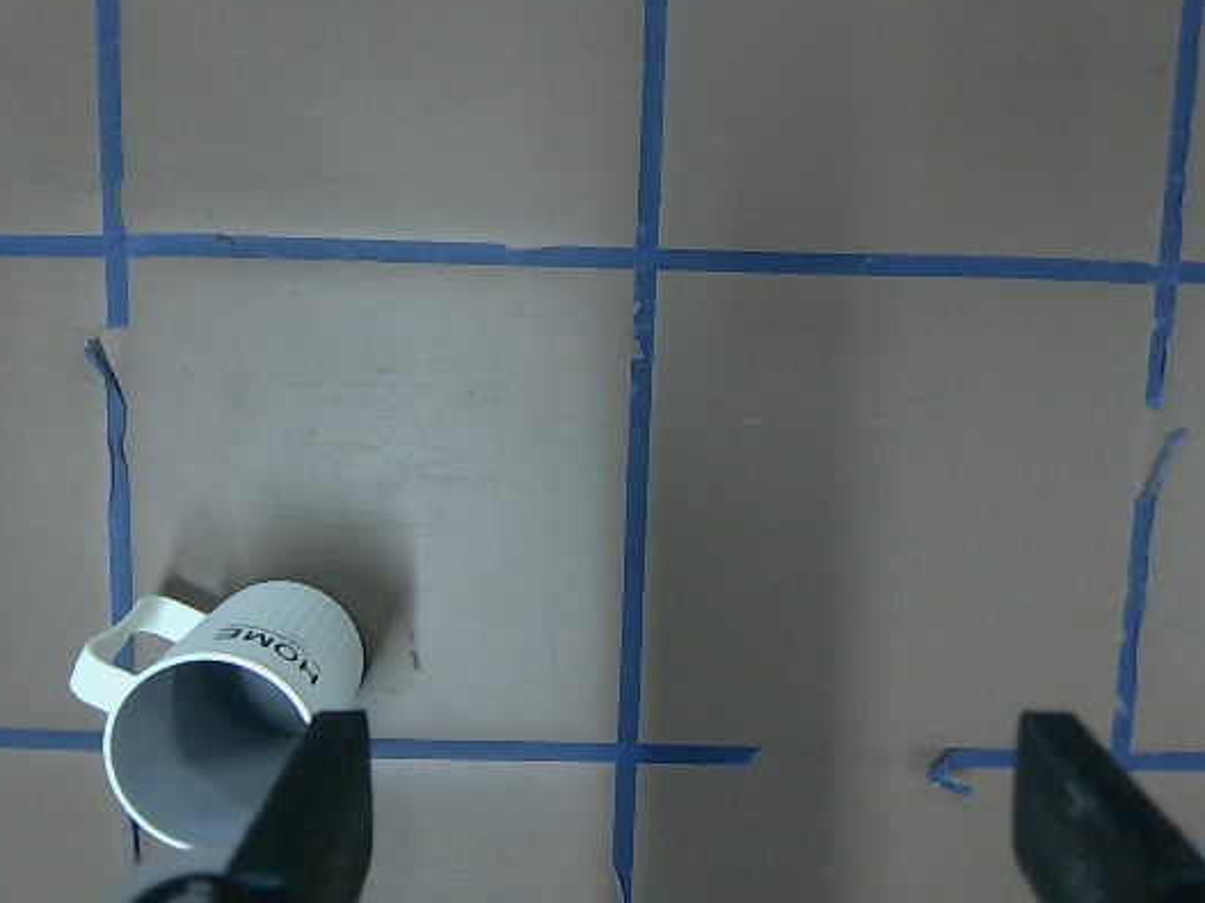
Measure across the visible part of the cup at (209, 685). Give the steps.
Real size ~ 11.2 cm
Opposite edges: (116, 796), (294, 584)
Apparent size = sqrt((294 - 116)**2 + (796 - 584)**2) = 277 px
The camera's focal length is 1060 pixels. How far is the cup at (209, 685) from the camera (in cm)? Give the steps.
Distance = focal length * real size / apparent size = 1060 * 11.2 / 277 = 42.9 cm
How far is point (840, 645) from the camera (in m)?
0.509
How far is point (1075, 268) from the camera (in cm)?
48.7
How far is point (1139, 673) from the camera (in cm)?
51.3
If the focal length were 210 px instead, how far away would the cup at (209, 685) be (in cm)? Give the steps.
Distance = focal length * real size / apparent size = 210 * 11.2 / 277 = 8.5 cm
